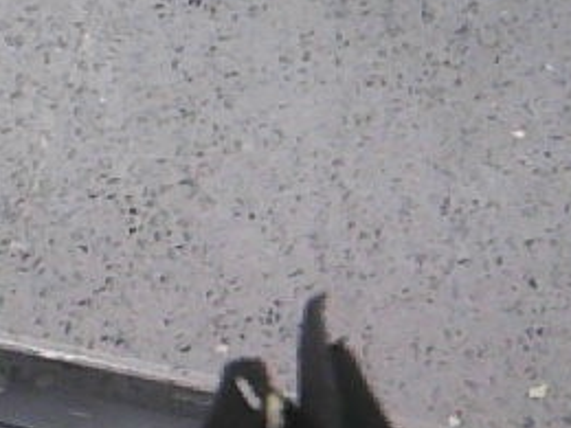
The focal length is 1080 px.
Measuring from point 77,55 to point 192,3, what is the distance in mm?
37

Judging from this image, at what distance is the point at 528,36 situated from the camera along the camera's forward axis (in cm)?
31.5

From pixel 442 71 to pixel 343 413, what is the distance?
0.730 feet

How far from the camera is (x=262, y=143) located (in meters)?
0.299

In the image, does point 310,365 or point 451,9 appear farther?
point 451,9

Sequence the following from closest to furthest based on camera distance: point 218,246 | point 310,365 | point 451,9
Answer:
point 310,365 < point 218,246 < point 451,9

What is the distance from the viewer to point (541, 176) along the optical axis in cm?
29.7

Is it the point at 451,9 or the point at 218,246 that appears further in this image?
the point at 451,9

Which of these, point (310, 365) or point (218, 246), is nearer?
point (310, 365)

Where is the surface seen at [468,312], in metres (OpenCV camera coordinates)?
(0.047, 0.025, 0.281)

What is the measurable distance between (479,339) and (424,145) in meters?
0.056

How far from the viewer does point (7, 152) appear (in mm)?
297

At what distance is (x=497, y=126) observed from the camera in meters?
0.303

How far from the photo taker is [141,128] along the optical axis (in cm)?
30.1

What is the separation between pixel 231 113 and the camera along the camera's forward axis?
11.93 inches

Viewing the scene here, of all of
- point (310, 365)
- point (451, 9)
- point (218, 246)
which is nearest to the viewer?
point (310, 365)

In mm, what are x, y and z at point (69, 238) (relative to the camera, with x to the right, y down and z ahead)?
(-57, 6, 287)

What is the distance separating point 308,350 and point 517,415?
2.51 inches

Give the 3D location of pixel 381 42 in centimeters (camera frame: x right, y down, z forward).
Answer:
(2.8, -5.0, 31.3)

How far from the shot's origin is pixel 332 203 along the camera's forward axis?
0.960 ft

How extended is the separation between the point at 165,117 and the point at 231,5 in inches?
1.65

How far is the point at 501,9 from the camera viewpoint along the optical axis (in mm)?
319

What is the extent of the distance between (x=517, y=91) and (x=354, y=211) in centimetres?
6.1
